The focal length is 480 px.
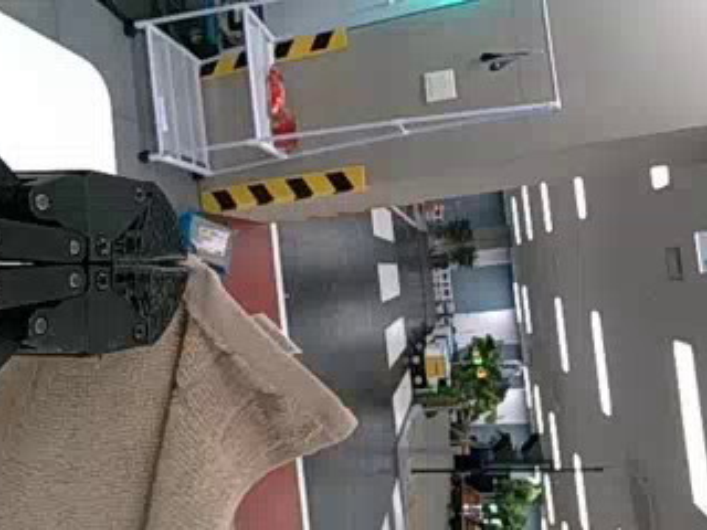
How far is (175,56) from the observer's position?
2039 millimetres

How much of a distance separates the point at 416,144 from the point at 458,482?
12.225 m

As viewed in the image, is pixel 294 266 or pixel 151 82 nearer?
pixel 151 82

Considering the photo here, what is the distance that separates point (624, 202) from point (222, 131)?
3862mm

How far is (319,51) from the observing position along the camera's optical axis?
6.961 feet

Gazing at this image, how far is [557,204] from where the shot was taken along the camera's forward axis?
732.4 centimetres

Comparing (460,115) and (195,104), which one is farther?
(195,104)

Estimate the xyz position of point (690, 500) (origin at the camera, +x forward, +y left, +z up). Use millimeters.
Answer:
(3736, -2628, -1839)

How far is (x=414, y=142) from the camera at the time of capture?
2024 mm

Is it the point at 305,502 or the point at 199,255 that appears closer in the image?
the point at 199,255

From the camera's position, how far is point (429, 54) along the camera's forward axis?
2.009m

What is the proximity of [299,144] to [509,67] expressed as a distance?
927 millimetres

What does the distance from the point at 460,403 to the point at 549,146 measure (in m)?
7.301

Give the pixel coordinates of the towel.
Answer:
[244,407]

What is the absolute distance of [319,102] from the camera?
212.6 centimetres

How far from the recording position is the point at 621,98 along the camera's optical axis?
182.6cm

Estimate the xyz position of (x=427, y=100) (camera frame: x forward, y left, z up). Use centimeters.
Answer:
(201.0, -31.1, 69.2)

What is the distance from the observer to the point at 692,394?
11.358 ft
